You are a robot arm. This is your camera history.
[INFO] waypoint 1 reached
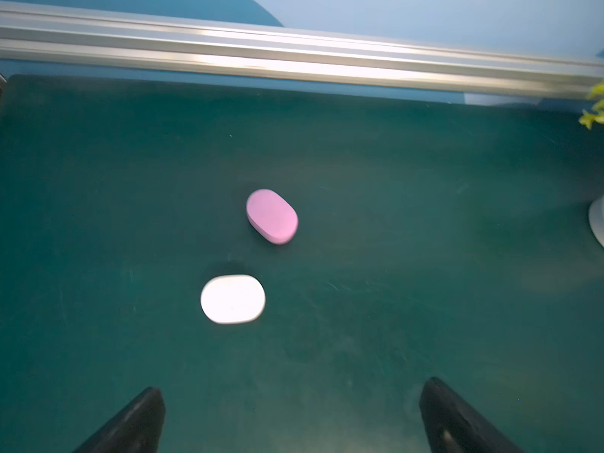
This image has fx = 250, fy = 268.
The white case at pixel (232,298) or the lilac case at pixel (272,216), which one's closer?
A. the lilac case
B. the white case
B.
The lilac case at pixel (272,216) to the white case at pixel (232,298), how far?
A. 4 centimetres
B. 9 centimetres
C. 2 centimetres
B.
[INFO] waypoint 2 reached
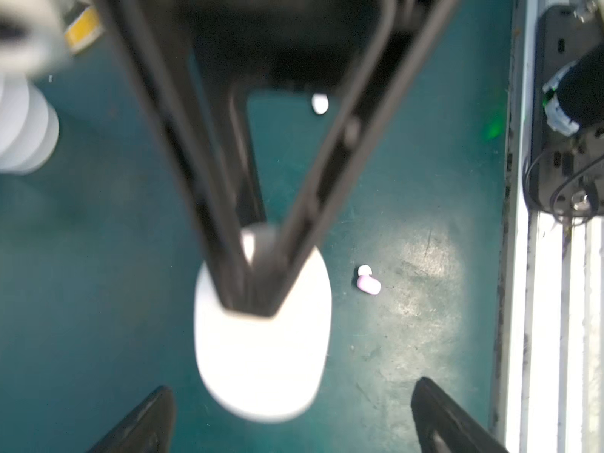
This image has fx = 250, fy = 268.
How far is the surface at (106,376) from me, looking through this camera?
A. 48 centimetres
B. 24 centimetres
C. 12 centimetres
B.
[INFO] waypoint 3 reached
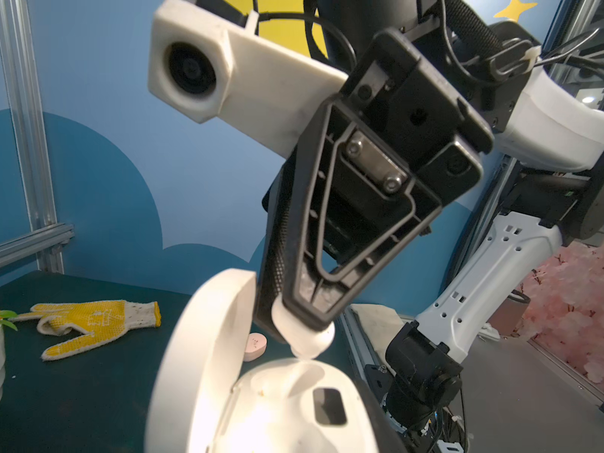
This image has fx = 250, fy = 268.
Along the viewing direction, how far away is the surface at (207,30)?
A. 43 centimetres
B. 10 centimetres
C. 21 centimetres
B.
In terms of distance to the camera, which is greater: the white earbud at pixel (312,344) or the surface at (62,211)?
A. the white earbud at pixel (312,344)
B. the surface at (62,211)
B.
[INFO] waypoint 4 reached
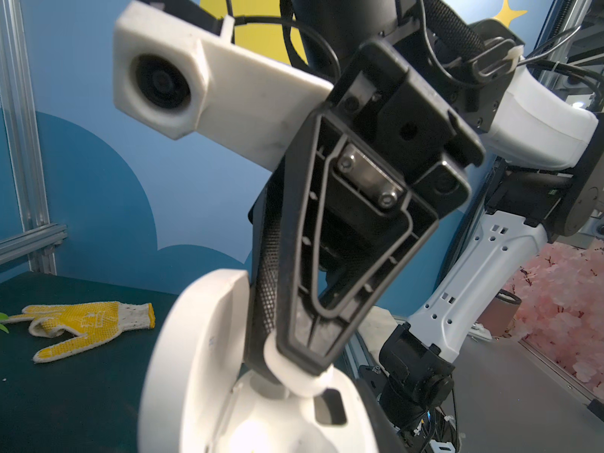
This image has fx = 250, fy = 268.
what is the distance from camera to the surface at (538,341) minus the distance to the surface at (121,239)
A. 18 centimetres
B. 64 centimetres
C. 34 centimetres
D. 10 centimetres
A.
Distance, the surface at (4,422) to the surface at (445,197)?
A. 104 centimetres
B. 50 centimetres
B.
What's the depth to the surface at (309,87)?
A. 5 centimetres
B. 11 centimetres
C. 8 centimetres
B.
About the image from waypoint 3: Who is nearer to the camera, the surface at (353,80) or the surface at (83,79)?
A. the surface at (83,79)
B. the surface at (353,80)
B.
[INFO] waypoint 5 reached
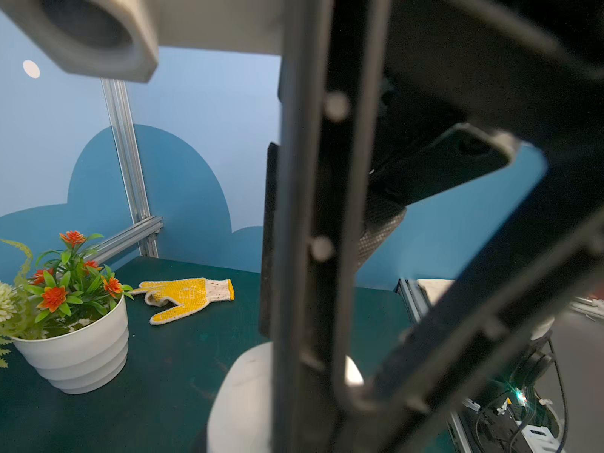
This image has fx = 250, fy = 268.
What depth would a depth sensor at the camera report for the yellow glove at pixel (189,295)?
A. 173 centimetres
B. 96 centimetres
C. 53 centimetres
C.
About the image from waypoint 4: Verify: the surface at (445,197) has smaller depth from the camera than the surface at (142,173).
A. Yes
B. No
A.
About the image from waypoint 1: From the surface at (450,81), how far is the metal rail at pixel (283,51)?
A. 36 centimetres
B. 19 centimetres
B.
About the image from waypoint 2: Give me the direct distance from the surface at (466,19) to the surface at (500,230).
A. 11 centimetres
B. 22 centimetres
B.
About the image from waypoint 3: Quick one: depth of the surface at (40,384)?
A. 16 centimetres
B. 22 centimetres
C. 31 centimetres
C.
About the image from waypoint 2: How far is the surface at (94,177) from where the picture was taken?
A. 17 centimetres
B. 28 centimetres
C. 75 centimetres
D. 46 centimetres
B.
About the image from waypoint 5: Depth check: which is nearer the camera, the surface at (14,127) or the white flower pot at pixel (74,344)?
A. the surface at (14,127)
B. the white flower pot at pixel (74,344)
B.
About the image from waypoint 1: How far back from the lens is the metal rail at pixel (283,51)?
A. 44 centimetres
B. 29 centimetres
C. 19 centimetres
B.
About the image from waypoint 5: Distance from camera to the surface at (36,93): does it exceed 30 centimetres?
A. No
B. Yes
B.
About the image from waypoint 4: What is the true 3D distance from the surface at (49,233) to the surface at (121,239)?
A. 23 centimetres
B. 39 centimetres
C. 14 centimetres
C.
